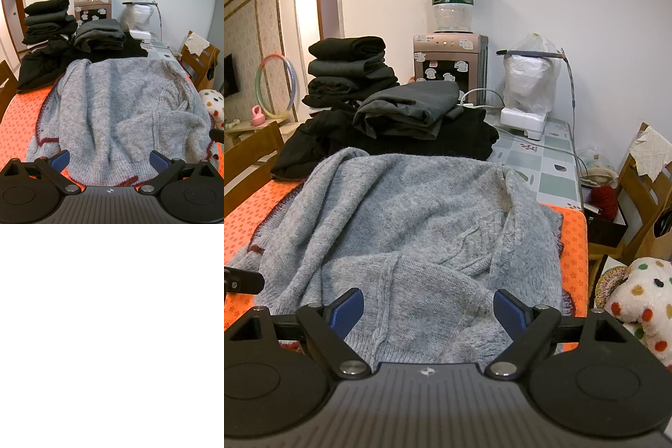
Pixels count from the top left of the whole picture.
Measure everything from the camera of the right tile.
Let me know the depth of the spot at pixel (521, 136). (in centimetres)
The depth is 82.6 centimetres.
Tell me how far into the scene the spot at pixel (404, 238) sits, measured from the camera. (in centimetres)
40.2 centimetres or so.
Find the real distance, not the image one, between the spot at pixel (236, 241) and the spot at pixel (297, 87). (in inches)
Around 109.1 inches.
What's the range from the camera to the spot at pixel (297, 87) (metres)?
The spot at pixel (297, 87) sits about 2.278 metres away.
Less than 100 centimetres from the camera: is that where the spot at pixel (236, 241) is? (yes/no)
Yes
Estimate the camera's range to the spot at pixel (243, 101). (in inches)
It's about 101.4 inches away.
